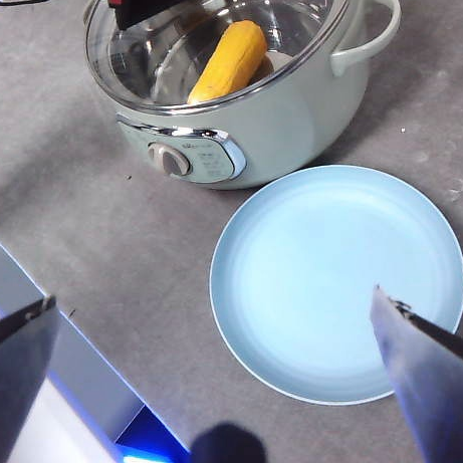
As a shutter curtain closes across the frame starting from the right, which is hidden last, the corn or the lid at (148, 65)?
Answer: the lid
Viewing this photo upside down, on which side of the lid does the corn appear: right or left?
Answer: left
